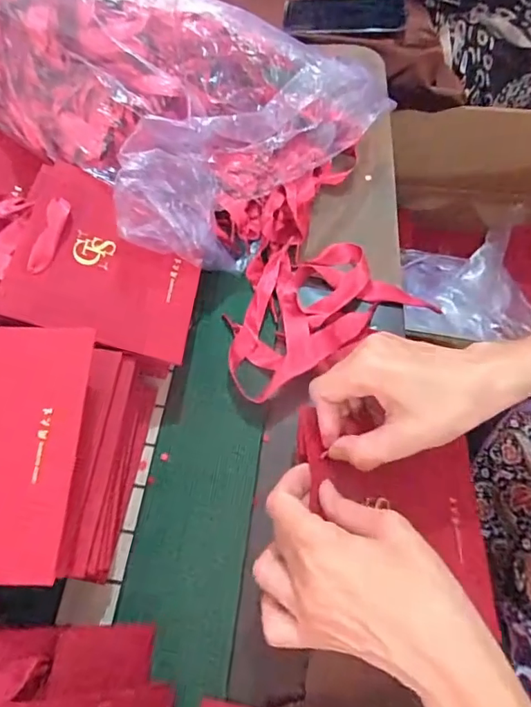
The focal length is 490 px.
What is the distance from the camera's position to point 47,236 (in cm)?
35.5

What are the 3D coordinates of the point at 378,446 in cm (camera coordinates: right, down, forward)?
(7.2, 5.3, 33.1)

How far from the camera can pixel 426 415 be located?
32.1 centimetres

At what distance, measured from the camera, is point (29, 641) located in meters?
0.319

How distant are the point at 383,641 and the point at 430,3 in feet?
2.649

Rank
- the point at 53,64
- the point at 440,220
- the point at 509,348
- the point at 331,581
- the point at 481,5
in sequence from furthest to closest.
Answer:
the point at 440,220 > the point at 481,5 > the point at 53,64 > the point at 509,348 > the point at 331,581

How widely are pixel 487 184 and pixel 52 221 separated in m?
0.692

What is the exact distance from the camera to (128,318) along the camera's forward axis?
0.375 m

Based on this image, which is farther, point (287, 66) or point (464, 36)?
point (464, 36)

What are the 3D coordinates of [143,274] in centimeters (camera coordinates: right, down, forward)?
(-9.9, -6.9, 39.2)

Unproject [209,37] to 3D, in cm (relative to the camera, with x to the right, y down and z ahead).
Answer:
(-4.8, -27.3, 37.4)

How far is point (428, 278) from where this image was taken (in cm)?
66.3

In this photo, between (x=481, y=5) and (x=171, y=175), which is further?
(x=481, y=5)

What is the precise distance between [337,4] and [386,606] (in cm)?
65.7

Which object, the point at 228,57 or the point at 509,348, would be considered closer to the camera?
the point at 509,348

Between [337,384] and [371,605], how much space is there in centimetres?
12.0

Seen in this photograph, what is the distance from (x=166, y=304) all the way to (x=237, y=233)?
0.100 m

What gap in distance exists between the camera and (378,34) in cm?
55.4

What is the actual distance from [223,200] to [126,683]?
337mm

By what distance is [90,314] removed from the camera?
36.2cm

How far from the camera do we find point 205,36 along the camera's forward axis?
37.3 cm

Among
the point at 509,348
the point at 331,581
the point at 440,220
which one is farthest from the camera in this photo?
the point at 440,220

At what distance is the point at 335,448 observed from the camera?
0.356 m
